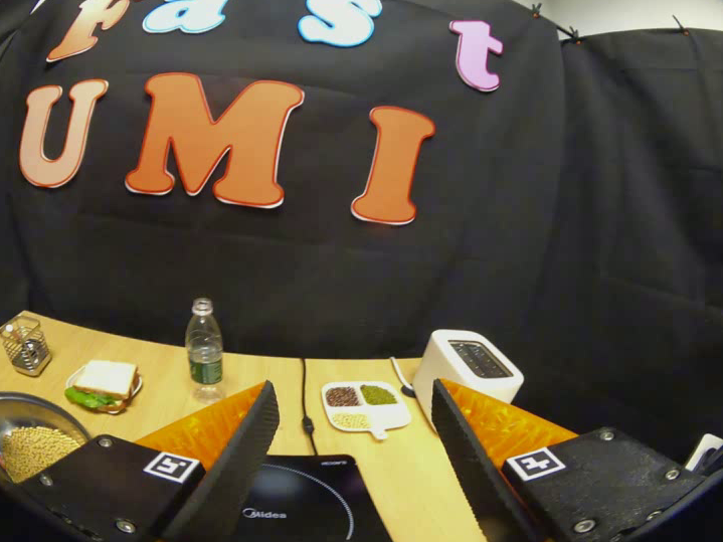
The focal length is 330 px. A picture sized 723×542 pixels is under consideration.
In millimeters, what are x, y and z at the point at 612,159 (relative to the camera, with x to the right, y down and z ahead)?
(747, -367, 717)

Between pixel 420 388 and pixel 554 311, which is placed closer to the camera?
pixel 420 388

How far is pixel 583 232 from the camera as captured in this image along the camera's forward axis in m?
0.788

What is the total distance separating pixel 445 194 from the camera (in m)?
0.702

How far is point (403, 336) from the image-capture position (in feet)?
2.475

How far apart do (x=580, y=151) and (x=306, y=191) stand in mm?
834

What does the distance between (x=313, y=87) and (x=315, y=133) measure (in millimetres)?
114

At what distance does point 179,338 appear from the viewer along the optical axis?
24.51 inches

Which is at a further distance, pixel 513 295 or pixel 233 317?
pixel 513 295

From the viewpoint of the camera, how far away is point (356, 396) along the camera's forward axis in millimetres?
514

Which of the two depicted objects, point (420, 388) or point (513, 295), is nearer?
point (420, 388)

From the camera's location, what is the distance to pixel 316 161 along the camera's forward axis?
0.604 meters

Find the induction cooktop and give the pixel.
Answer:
(302, 519)

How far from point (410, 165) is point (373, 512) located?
2.240ft

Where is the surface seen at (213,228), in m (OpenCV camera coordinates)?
(-0.281, -0.092, 0.584)

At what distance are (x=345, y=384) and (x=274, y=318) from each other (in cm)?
21.9

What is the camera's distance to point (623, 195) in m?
0.700

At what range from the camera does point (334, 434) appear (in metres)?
0.416
